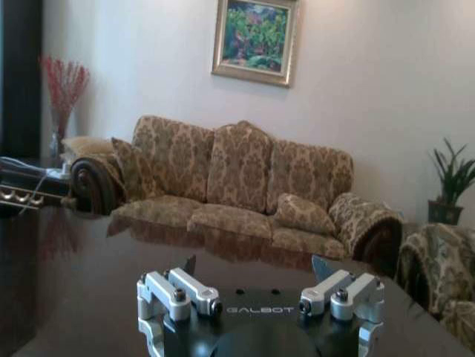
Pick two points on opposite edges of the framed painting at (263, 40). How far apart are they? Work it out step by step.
Physical span ≈ 81.1 cm
Opposite edges: (215, 36), (295, 43)
Span in pixels = √((295 − 215)² + (43 − 36)²) = 80 px
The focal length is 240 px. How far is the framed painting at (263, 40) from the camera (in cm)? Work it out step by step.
Distance from the camera = focal length × physical span ÷ span in pixels = 240 × 81.1 ÷ 80 = 243.3 cm
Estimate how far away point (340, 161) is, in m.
2.172
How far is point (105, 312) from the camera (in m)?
0.606
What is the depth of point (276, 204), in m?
2.164
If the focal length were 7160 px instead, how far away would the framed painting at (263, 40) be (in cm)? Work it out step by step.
Distance from the camera = focal length × physical span ÷ span in pixels = 7160 × 81.1 ÷ 80 = 7258.4 cm
